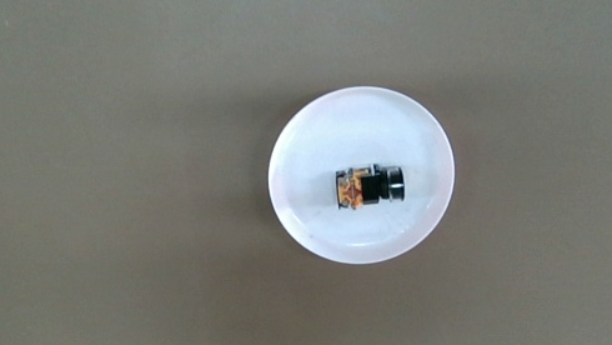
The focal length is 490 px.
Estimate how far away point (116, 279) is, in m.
0.553
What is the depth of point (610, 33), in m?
0.445
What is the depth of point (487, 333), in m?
0.551
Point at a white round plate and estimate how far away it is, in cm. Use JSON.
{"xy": [356, 128], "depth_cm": 47.8}
